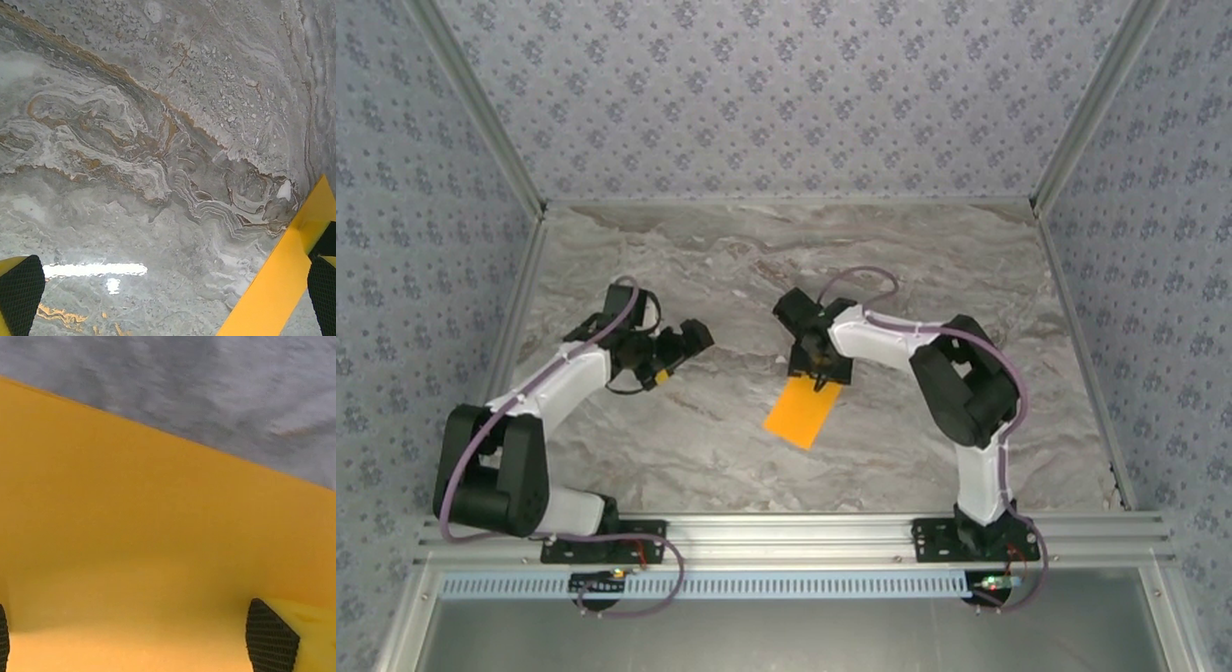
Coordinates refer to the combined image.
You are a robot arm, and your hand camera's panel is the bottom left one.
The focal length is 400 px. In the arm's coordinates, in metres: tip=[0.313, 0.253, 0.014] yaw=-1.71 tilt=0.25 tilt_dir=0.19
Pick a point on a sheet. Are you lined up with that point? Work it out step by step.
Sheet: at (172, 521)
Going straight down, the gripper lands at: (127, 615)
Gap right in the picture ≈ 0.011 m
Gap up in the picture ≈ 0.025 m
Picture right, in the arm's axes = (cos(yaw), sin(yaw)) = (cos(-1.71), sin(-1.71)) = (-0.139, -0.990)
Picture up, in the arm's axes = (-sin(yaw), cos(yaw)) = (0.990, -0.139)
Move = gap right × picture right + gap up × picture up = 0.011 × (-0.139, -0.990) + 0.025 × (0.990, -0.139) = (0.023, -0.014) m
Target = tip + move = (0.313, 0.253) + (0.023, -0.014) = (0.336, 0.239) m
Length of the move = √(0.023² + (-0.014)²) = 0.027 m
Lined up (within 0.02 m)? 0.027 ≥ 0.02, so no
